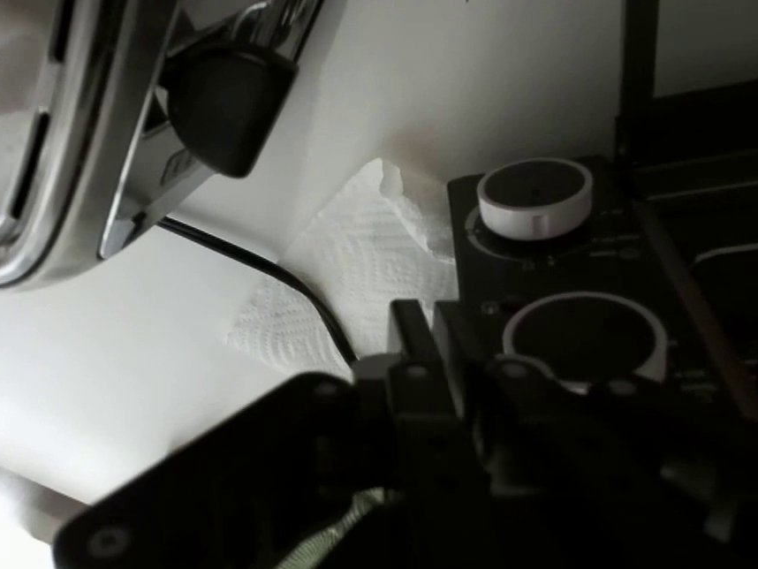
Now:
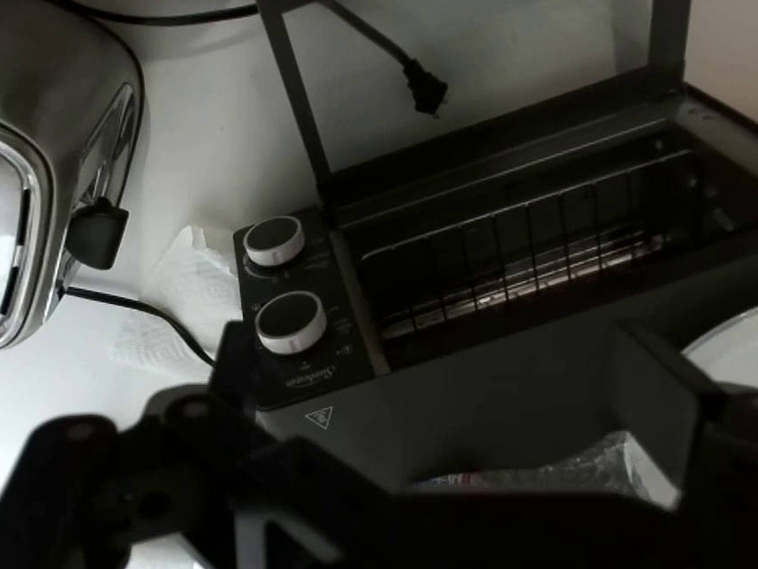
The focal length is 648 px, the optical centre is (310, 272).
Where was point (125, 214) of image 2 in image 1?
[289, 74]
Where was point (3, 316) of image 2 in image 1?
[14, 221]
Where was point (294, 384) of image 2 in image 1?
hidden
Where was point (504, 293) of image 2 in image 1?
out of view
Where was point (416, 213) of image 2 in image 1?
out of view
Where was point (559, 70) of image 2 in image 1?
out of view
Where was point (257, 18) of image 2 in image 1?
out of view
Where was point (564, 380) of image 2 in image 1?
out of view
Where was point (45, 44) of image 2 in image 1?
out of view
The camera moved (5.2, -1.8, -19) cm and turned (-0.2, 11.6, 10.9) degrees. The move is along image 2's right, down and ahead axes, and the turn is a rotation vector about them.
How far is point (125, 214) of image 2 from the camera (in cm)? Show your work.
Same point in image 1: (289, 74)
Lens distortion: small
Corrected for the turn = (289, 74) rotated by (0.2, -11.6, -10.9) degrees = (116, 85)
Disparity in y = 85 - 214 = -129 px
Pixels from centre = 85 - 272 = -187 px
Depth = (focal length * move down - pixels from centre * move ahead) / disparity = (648 * (-1.8) - (-187) * (-19)) / (-129) = (-1166.4 - 3553) / (-129) = -4719.4 / (-129) = 36.6 cm
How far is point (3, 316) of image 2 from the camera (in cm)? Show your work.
Same point in image 1: (14, 221)
Lens distortion: small
Corrected for the turn = (14, 221) rotated by (0.2, -11.6, -10.9) degrees = (-168, 290)
Disparity in x = -168 - 3 = -171 px
Pixels from centre = -168 - 310 = -478 px
Depth = (focal length * move right - pixels from centre * move ahead) / disparity = (648 * 5.2 - (-478) * (-19)) / (-171) = (3369.6 - 9082) / (-171) = -5712.4 / (-171) = 33.4 cm
